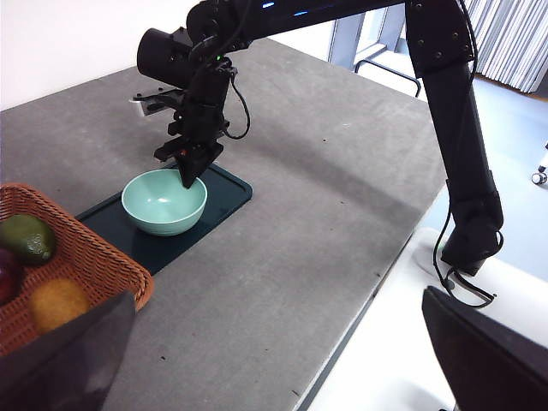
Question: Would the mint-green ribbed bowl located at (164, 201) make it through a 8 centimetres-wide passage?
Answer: no

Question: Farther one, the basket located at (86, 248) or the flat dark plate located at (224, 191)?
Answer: flat dark plate

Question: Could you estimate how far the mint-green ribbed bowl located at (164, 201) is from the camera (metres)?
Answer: 0.627

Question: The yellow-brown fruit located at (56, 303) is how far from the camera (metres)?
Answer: 0.429

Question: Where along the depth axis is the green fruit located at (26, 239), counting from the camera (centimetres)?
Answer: 48.5

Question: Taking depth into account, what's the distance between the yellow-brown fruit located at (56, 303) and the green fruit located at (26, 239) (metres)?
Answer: 0.111

